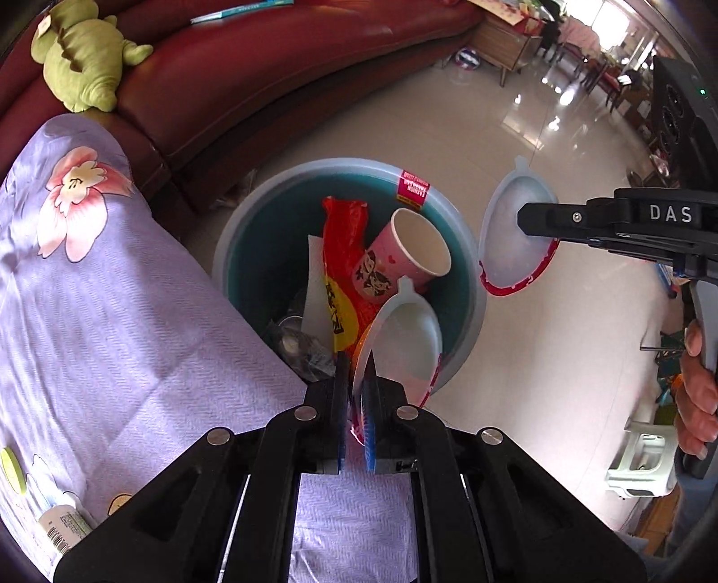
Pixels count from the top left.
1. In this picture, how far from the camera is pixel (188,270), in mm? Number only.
149
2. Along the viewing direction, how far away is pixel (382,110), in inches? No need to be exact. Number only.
35
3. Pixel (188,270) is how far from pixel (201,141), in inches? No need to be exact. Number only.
15
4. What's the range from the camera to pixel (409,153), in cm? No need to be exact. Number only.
83
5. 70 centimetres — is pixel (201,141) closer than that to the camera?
yes
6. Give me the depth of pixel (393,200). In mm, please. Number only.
279
